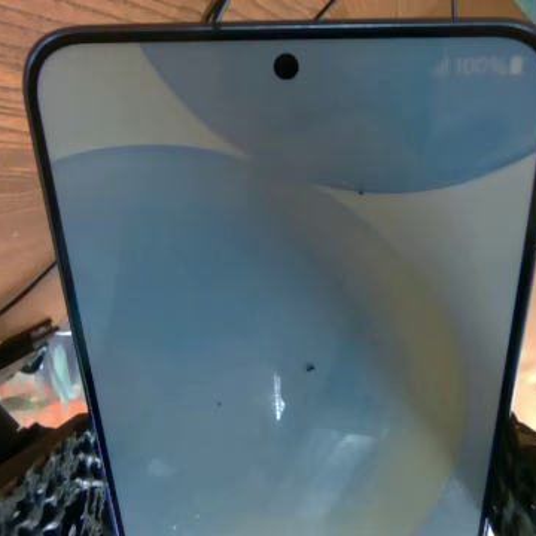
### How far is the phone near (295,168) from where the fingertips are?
2.1 in

